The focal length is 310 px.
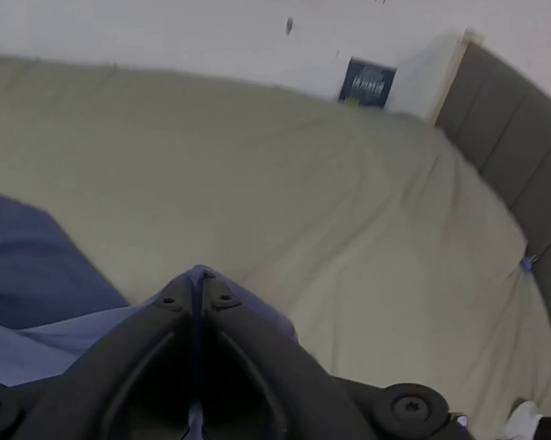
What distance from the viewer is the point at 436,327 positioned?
444mm

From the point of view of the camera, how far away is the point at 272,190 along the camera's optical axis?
560mm

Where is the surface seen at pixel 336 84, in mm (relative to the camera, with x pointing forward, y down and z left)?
(974, -446, -224)

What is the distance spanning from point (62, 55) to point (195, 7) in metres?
0.548

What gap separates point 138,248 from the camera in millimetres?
413

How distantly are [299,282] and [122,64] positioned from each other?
92.6 cm

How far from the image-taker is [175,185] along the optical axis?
1.677 ft

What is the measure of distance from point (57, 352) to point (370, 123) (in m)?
0.875

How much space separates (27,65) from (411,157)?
120.5 centimetres

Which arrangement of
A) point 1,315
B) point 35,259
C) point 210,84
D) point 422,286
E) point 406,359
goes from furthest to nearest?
1. point 210,84
2. point 422,286
3. point 406,359
4. point 35,259
5. point 1,315

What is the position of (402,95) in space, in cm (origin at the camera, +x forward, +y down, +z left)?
(100.6, -41.4, -48.0)

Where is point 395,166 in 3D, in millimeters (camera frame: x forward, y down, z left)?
(704, -113, -290)

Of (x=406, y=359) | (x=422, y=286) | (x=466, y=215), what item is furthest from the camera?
(x=466, y=215)

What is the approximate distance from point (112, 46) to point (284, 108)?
630mm

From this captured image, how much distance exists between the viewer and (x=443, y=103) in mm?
930

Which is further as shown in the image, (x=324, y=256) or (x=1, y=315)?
(x=324, y=256)

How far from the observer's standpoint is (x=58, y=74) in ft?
2.214

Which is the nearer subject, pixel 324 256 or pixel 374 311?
pixel 374 311

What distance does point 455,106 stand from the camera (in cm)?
86.0

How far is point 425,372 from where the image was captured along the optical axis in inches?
15.53

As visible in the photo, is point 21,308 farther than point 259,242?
No

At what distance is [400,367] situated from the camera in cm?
39.5

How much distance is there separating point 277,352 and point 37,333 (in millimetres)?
352
